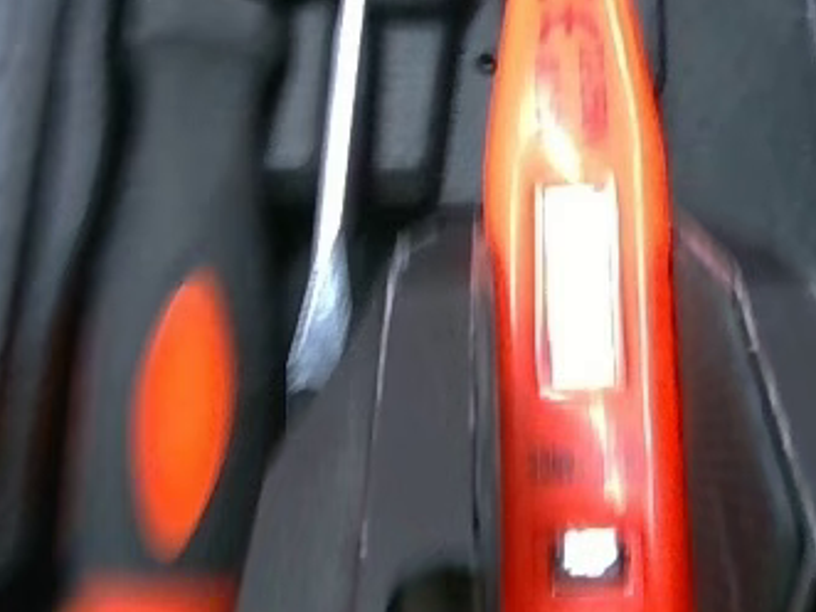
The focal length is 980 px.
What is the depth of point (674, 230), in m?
0.090
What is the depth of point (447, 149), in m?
0.144
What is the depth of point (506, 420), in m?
0.080
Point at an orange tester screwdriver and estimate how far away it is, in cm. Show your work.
Position in the image: (575, 267)
Edges: (487, 243), (669, 241)
Size in pixels = sqrt((669 - 487)^2 + (243 - 241)^2) = 182 px
Actual size: about 1.7 cm
Distance from the camera = focal length * actual size / size in pixels = 980 * 1.7 / 182 = 9.2 cm
